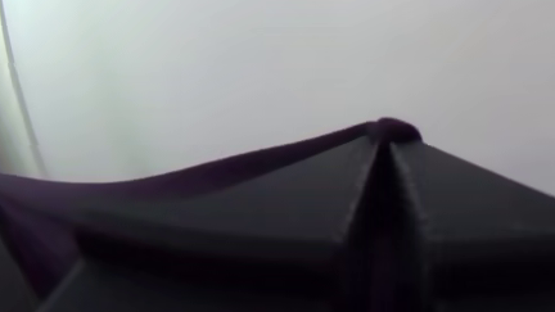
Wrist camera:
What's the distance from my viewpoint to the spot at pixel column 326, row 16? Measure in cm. It's roughly 55.9cm from the lens.
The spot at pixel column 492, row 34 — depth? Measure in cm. Looks like 44.7cm.
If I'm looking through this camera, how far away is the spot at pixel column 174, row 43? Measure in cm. Maybe 73.9cm.
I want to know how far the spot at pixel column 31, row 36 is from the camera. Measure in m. Estimated at 1.063m.
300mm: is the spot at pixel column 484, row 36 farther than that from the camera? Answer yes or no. Yes
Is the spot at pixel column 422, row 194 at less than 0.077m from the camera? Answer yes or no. Yes
